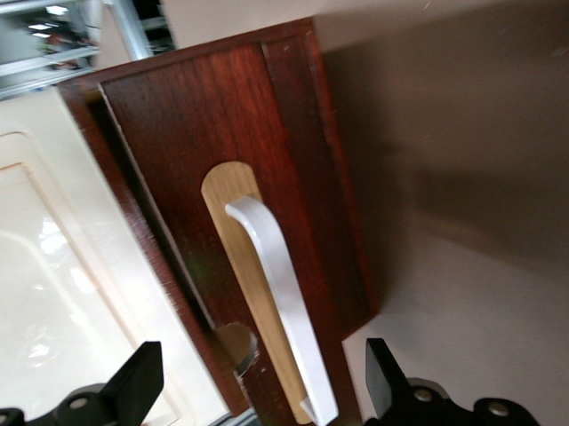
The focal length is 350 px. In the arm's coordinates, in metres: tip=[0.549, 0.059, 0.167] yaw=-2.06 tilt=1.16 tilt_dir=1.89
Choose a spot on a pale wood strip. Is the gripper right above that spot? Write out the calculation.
Pale wood strip: at (233, 191)
Going straight down, the gripper lands at: (494, 183)
Offset right in the image ≈ -0.067 m
Offset up in the image ≈ 0.022 m, after correcting for the viewing angle (in raw pixels, the point is below the landing spot)
Image right, in the arm's axes = (cos(yaw), sin(yaw)) = (cos(-2.06), sin(-2.06)) = (-0.470, -0.883)
Image up, in the arm's axes = (-sin(yaw), cos(yaw)) = (0.883, -0.470)
Move = offset right × image right + offset up × image up = -0.067 × (-0.470, -0.883) + 0.022 × (0.883, -0.470) = (0.051, 0.049) m
Target = tip + move = (0.549, 0.059) + (0.051, 0.049) = (0.600, 0.108) m
Distance to move = √(0.051² + 0.049²) = 0.071 m
Lined up (within 0.02 m)? 0.071 ≥ 0.02, so no
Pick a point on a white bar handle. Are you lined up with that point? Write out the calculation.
White bar handle: at (280, 306)
Going straight down, the gripper lands at: (494, 183)
Offset right in the image ≈ -0.009 m
Offset up in the image ≈ -0.013 m
Image right, in the arm's axes = (cos(yaw), sin(yaw)) = (cos(-2.06), sin(-2.06)) = (-0.470, -0.883)
Image up, in the arm's axes = (-sin(yaw), cos(yaw)) = (0.883, -0.470)
Move = offset right × image right + offset up × image up = -0.009 × (-0.470, -0.883) + (-0.013) × (0.883, -0.470) = (-0.007, 0.014) m
Target = tip + move = (0.549, 0.059) + (-0.007, 0.014) = (0.542, 0.073) m
Distance to move = √((-0.007)² + 0.014²) = 0.016 m
Lined up (within 0.02 m)? 0.016 < 0.02, so yes
